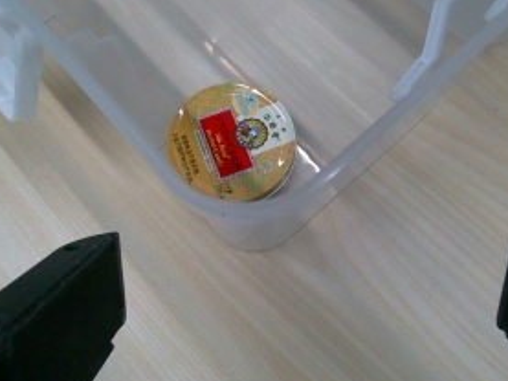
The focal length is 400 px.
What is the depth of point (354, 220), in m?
0.232
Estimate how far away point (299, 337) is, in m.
0.215
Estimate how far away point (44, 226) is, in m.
0.228
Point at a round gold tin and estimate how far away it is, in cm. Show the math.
Position in the image: (233, 143)
Edges: (169, 141), (296, 141)
Apparent span = 296 - 169 = 127 px
Actual span ≈ 6.8 cm
Distance from the camera = focal length * actual span / apparent span = 400 * 6.8 / 127 = 21.4 cm
